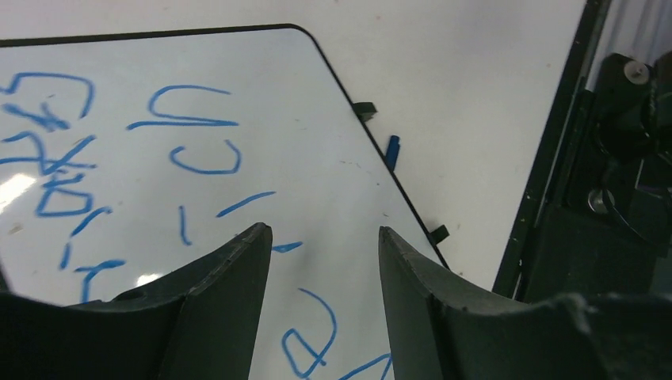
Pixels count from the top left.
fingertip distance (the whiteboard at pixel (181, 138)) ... 16.9 cm
